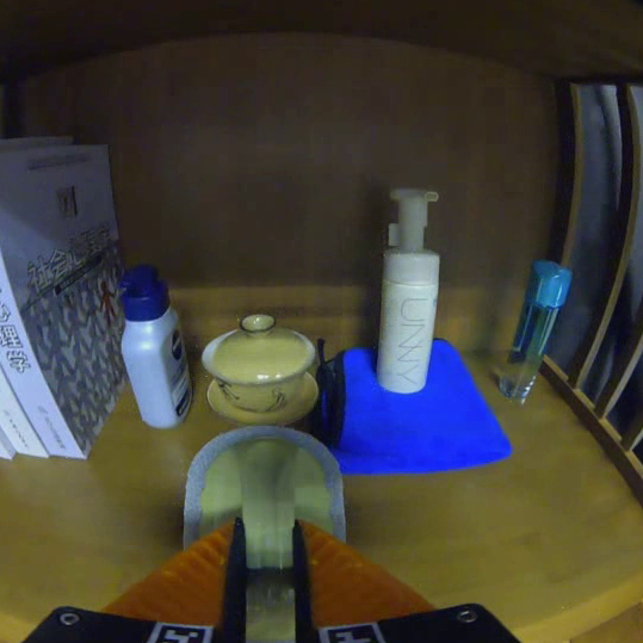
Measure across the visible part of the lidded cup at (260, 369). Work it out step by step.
True span ≈ 7.9 cm
Opposite edges: (203, 369), (316, 369)
Apparent span = 316 - 203 = 113 px
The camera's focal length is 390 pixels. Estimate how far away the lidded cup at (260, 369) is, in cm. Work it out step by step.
Distance from the camera = focal length * true span / apparent span = 390 * 7.9 / 113 = 27.3 cm
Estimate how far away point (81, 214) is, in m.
0.250
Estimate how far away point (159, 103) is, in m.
0.248
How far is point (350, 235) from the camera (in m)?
0.320
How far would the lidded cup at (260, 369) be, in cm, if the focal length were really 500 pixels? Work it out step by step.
Distance from the camera = focal length * true span / apparent span = 500 * 7.9 / 113 = 35.0 cm
